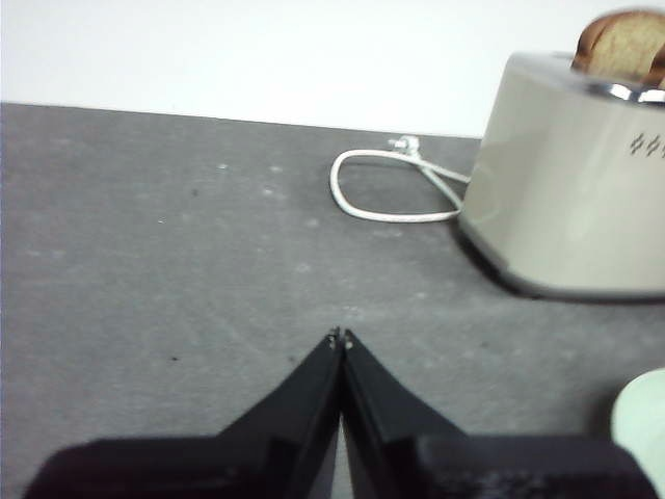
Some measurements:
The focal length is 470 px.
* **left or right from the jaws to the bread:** right
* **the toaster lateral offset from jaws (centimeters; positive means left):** -16.8
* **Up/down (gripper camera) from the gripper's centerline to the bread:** up
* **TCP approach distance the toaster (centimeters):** 23.4
